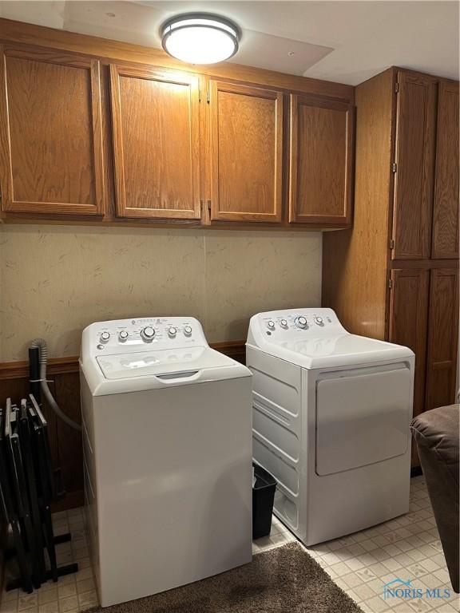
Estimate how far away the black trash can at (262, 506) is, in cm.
209.6
